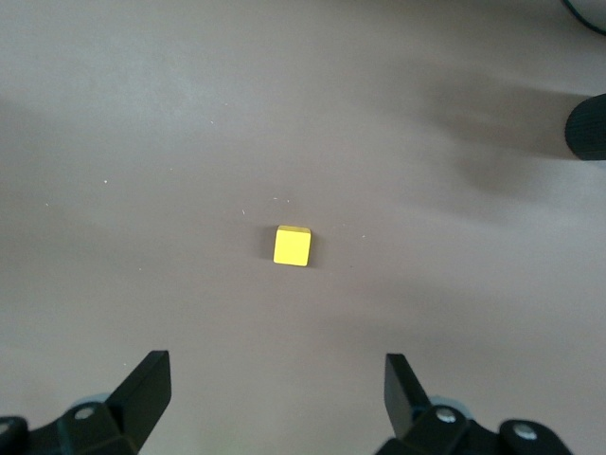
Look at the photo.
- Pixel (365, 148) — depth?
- It's roughly 558 mm from the lens.
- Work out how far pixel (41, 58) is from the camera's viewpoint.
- The depth is 536 mm.
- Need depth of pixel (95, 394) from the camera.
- Maybe 627 mm.
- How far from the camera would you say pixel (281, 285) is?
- It's 594 mm away.
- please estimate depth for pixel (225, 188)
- The depth is 568 mm.
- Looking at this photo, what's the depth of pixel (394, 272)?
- It's 590 mm away.
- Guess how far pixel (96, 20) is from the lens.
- Roughly 527 mm from the viewpoint.
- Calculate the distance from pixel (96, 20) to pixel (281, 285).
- The distance is about 481 mm.
